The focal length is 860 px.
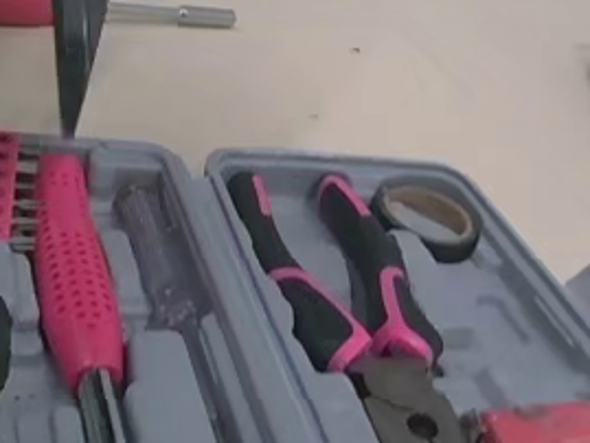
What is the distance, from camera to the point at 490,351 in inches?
11.62

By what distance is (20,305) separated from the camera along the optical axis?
24.0 centimetres

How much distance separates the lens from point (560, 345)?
308mm

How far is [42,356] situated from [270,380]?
64mm

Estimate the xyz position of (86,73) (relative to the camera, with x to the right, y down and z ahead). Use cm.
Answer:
(-6.3, -4.5, 26.1)

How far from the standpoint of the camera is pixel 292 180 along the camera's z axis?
1.141ft

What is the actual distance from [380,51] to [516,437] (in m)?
0.329

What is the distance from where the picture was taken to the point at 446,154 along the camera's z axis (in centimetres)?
44.4

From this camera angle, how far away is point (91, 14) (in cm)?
25.9

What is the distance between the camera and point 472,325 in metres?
0.305

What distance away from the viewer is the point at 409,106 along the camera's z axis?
1.580ft

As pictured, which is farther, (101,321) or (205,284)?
(205,284)

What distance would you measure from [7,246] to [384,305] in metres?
0.121

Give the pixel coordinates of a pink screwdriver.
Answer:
(20, 1)

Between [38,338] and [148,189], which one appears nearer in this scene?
[38,338]

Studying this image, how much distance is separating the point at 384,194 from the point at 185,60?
145 millimetres

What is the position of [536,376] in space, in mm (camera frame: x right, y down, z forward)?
(81, 52, 292)

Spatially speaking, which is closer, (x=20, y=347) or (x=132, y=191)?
(x=20, y=347)
